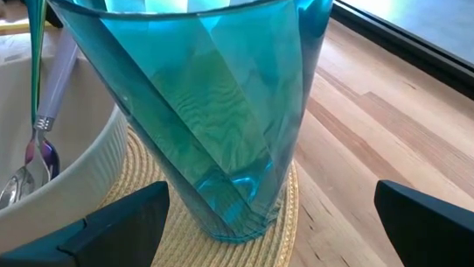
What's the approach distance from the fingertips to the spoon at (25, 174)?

About 7.9 centimetres along the axis.

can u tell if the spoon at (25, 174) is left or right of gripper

Going by the photo, left.

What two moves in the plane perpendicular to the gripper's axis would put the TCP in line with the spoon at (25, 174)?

Move the gripper 16.7 centimetres to the left and 3.2 centimetres down.

